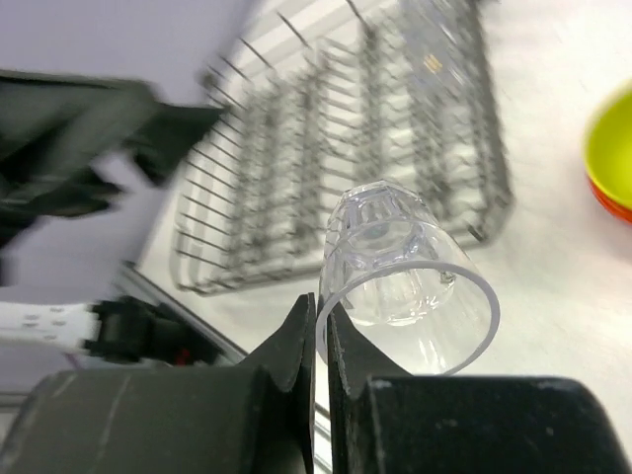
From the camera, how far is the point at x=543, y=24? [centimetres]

About 42 centimeters.

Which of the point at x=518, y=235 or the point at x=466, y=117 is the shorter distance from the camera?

The point at x=518, y=235.

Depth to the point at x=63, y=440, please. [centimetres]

About 3 centimeters.

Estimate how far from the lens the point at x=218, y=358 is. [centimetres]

About 56 centimeters.

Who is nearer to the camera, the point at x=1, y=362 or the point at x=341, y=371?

The point at x=341, y=371.

